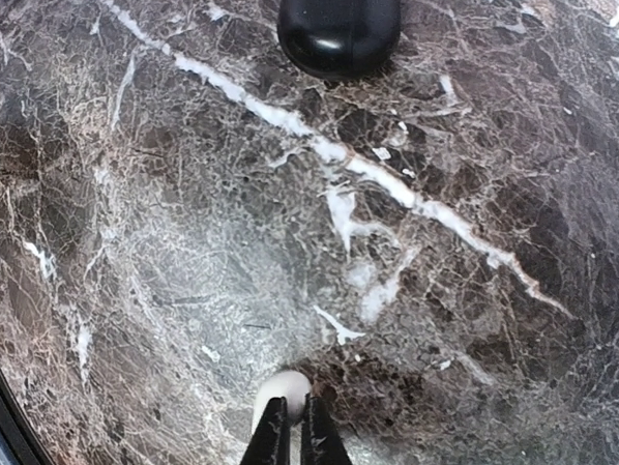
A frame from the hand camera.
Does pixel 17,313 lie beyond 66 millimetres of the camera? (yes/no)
yes
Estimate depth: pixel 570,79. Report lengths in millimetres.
97 millimetres from the camera.
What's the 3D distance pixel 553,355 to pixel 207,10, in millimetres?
I get 184 millimetres.
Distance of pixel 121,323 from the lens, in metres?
0.124 metres or so.
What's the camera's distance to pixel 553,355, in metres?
Pixel 553,355 sits about 0.096 metres away.
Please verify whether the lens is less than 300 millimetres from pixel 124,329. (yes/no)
yes
